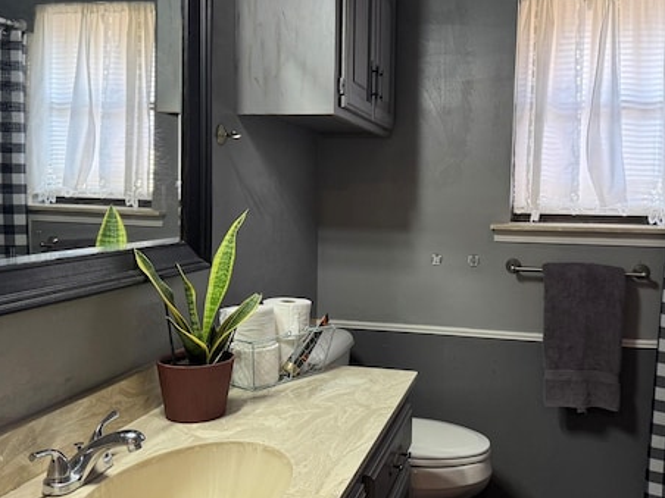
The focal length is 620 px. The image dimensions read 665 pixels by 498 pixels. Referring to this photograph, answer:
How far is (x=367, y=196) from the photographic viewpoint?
2.61 m

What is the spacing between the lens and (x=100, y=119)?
132 cm

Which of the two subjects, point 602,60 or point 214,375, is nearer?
point 214,375

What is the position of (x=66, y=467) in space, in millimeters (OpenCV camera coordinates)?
(-448, 371, 1103)

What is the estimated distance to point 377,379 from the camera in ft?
5.53

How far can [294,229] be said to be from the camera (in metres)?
2.38

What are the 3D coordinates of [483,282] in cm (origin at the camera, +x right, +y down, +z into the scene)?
(62, 14, 249)

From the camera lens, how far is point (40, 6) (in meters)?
1.15

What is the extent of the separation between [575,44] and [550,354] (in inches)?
47.7

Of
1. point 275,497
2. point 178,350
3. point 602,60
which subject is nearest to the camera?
point 275,497

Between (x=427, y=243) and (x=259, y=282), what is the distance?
0.81m

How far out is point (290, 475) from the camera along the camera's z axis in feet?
3.81

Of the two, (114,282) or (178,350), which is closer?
(114,282)

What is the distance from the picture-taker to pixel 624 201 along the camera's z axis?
91.0 inches

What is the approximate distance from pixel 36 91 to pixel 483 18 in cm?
182

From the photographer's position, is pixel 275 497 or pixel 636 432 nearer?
pixel 275 497

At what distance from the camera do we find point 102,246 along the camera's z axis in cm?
134

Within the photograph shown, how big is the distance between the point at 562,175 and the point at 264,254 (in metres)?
1.22

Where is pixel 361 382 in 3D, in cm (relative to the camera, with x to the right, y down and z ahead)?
(8, 36, 166)

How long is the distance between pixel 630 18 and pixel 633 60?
16 centimetres

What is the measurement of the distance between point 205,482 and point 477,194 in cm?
163

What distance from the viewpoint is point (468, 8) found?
7.97ft

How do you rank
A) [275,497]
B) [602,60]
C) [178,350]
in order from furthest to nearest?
[602,60] → [178,350] → [275,497]
